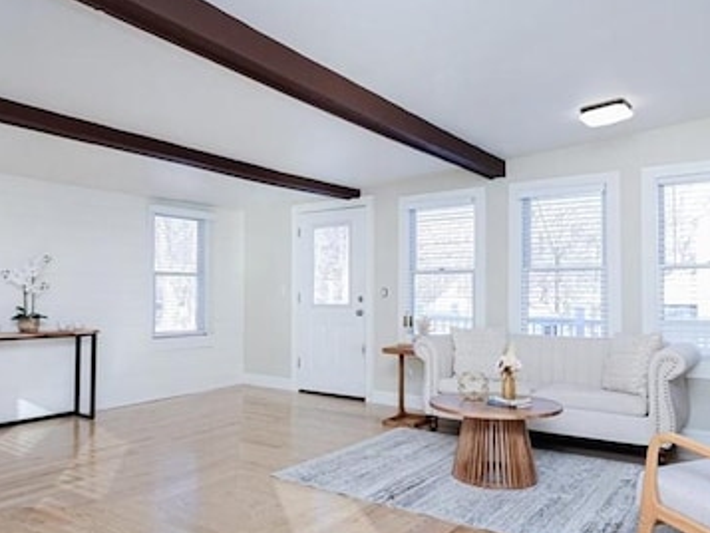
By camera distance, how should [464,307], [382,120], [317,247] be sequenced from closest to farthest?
[382,120] → [464,307] → [317,247]

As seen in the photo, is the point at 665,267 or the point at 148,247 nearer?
the point at 665,267

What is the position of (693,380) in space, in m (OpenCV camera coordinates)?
(2.53, 0.86, 4.52)

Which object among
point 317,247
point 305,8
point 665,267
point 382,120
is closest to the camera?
point 305,8

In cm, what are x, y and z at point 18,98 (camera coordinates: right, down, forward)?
(-199, -99, 342)

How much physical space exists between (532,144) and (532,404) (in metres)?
2.28

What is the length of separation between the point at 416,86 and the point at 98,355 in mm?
4132

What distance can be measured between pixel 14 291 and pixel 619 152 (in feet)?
17.3

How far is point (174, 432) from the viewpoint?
4.82 meters

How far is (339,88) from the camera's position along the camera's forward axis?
10.9 ft

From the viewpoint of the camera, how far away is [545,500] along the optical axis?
10.8 feet

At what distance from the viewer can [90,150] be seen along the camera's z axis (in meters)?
4.48

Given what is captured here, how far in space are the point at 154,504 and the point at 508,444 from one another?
6.72 feet

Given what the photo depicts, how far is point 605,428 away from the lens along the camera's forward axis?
13.6ft

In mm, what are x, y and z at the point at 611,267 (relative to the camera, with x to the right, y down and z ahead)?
(2056, 12, 4846)

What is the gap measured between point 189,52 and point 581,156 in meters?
3.47

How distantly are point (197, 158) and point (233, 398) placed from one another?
284cm

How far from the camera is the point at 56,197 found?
5.45 metres

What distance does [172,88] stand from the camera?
11.2 ft

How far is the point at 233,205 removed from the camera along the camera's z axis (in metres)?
7.16

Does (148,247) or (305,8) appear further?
(148,247)

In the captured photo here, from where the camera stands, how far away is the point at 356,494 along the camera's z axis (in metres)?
3.33
